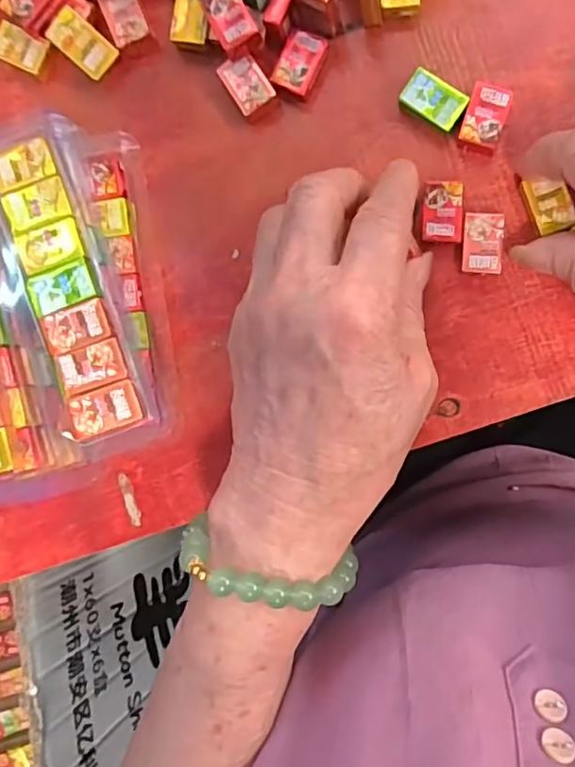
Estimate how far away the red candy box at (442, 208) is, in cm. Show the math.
Edges: (442, 181), (442, 242)
Real size ≈ 2.6 cm
Size in pixels = 242 − 181 = 61 px
Focal length ≈ 560 px
Depth = focal length × real size ÷ size in pixels = 560 × 2.6 ÷ 61 = 23.9 cm
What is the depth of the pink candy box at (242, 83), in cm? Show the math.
Edges: (229, 59), (262, 111)
Real size ≈ 2.7 cm
Size in pixels = √((262 − 229)² + (111 − 59)²) = 62 px
Depth = focal length × real size ÷ size in pixels = 560 × 2.7 ÷ 62 = 24.4 cm
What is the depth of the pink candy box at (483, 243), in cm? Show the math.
Edges: (483, 213), (483, 274)
Real size ≈ 2.6 cm
Size in pixels = 274 − 213 = 61 px
Depth = focal length × real size ÷ size in pixels = 560 × 2.6 ÷ 61 = 23.9 cm
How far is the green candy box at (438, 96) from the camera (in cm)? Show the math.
Edges: (407, 82), (462, 116)
Real size ≈ 2.7 cm
Size in pixels = √((462 − 407)² + (116 − 82)²) = 65 px
Depth = focal length × real size ÷ size in pixels = 560 × 2.7 ÷ 65 = 23.3 cm
